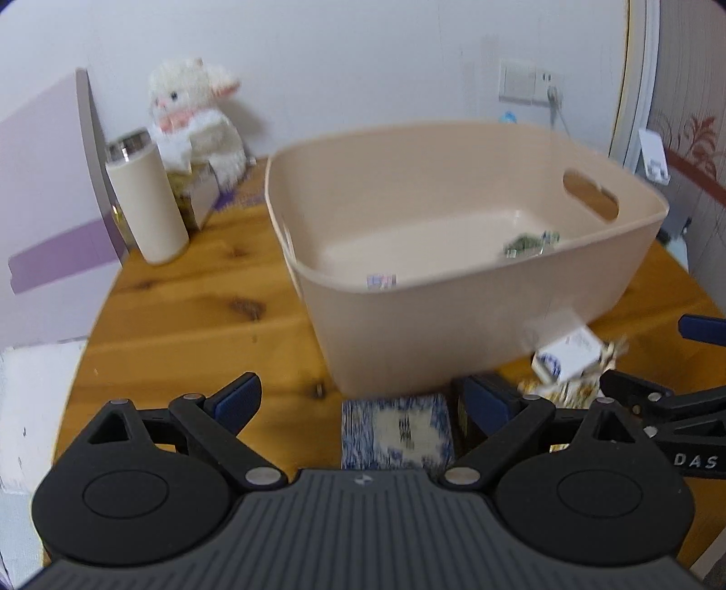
Can you tell how far the surface at (510, 97) is from the camera, in centimeters? No need to be exact. Don't use digits.
=> fifty-six centimetres
Need depth of the surface at (122, 228) from the camera. (Unit: centimeters) No need to be exact. Don't use digits.
=> thirty-six centimetres
The surface at (653, 265): less than 70 centimetres from camera?
=> yes
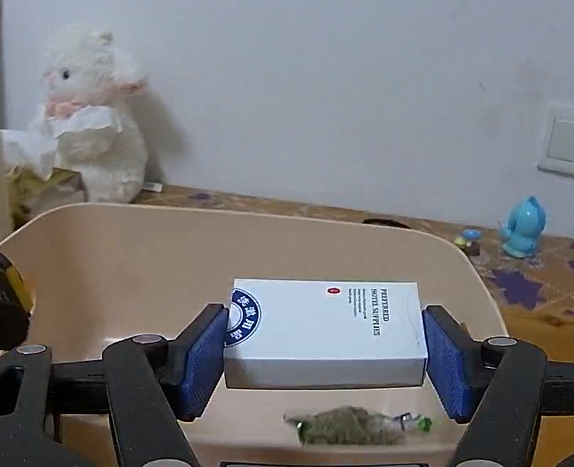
Can you tell how far the surface at (411, 0) is from the camera, in centimeters? No need to be exact. Don't use digits.
=> fifty-five centimetres
Need depth of the surface at (429, 440) from the camera. (Unit: centimeters) No need to be exact. Don't use digits.
=> thirty-one centimetres
The surface at (372, 49): less than 80 centimetres from camera?
=> yes
